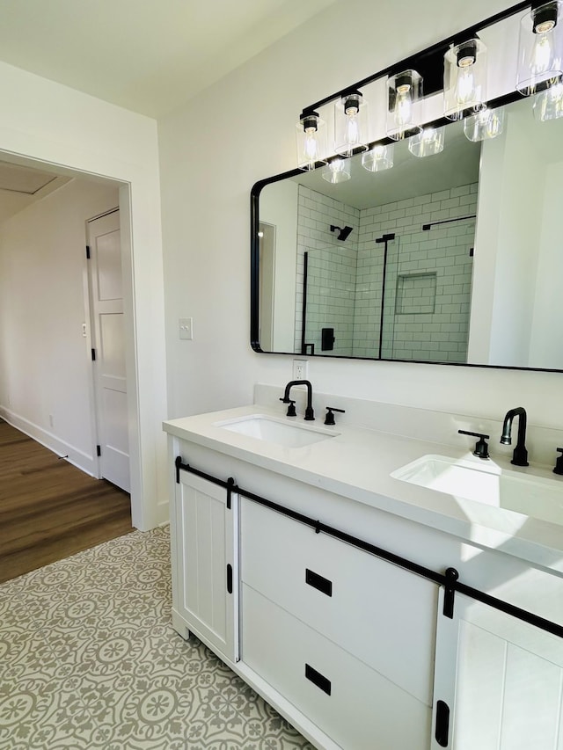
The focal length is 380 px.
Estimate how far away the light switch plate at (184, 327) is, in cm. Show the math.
Edges: (185, 318), (186, 340)
Physical span ≈ 13.7 cm
Span in pixels = sqrt((186 - 185)^2 + (340 - 318)^2) = 22 px
Depth = focal length * physical span / span in pixels = 380 * 13.7 / 22 = 236.6 cm
